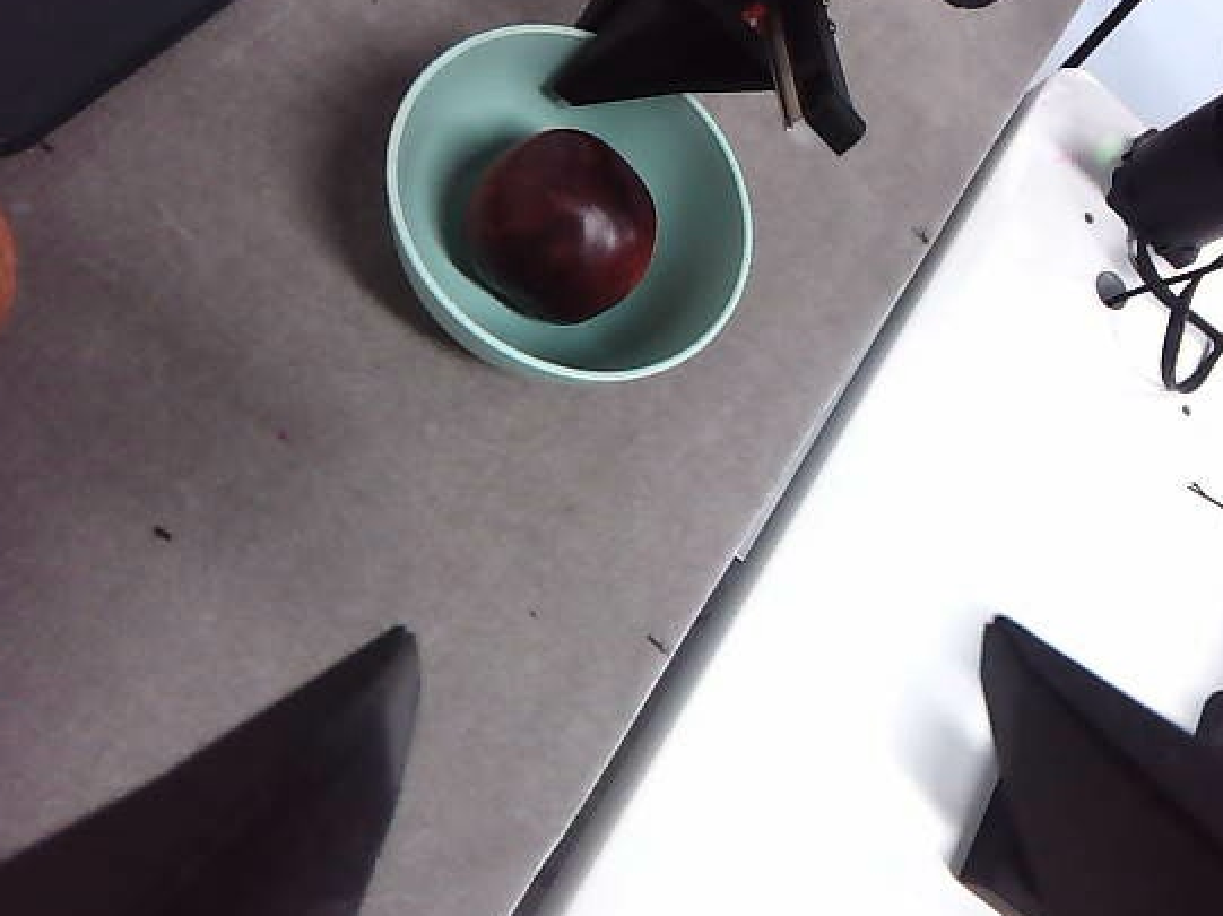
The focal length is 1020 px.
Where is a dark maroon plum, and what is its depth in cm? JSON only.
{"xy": [559, 215], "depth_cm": 31.4}
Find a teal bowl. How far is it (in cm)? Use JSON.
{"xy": [484, 98], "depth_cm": 34.4}
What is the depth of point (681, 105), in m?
0.350
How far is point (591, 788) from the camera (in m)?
0.335
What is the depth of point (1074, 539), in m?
0.452
